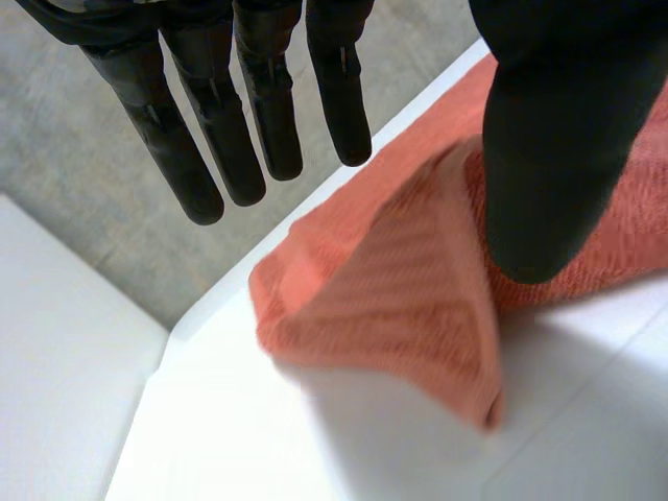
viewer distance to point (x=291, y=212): 632 mm.
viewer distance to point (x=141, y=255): 595 mm.
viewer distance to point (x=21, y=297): 399 mm.
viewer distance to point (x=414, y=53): 633 mm.
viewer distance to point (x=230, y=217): 616 mm.
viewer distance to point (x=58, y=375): 359 mm.
